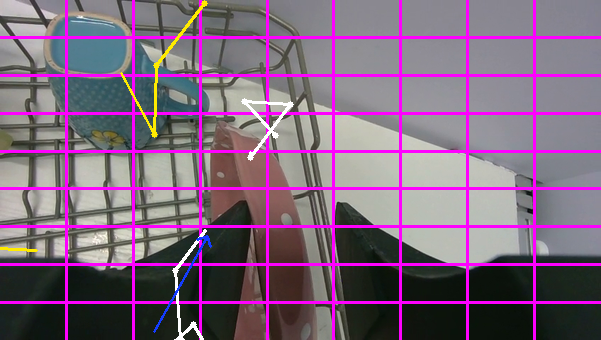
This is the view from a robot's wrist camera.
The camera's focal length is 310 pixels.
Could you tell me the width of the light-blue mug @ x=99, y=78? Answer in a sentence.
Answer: The real-world width of the light-blue mug @ x=99, y=78 is close to 11.3 cm.
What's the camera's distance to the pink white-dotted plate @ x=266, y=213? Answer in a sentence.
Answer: The picture puts the pink white-dotted plate @ x=266, y=213 at a depth of 13.5 cm.
